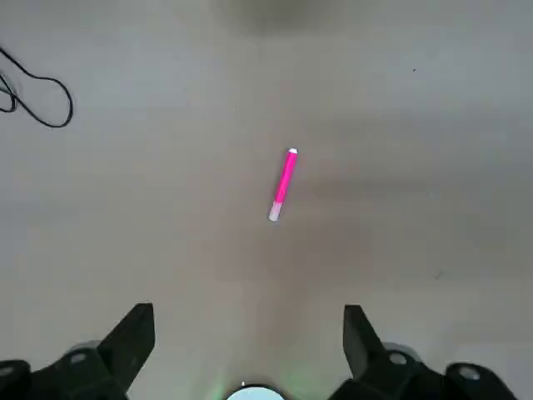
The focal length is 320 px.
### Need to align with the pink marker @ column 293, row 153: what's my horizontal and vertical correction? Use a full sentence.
To point right at the pink marker @ column 293, row 153, I need to shift 45 mm right and 86 mm up.

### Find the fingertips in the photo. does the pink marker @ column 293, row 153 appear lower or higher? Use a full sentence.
In the photo, the pink marker @ column 293, row 153 appears higher than the fingertips.

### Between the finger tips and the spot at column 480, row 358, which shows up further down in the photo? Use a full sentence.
The spot at column 480, row 358 is further down in the photo.

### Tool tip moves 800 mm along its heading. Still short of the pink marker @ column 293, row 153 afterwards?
no

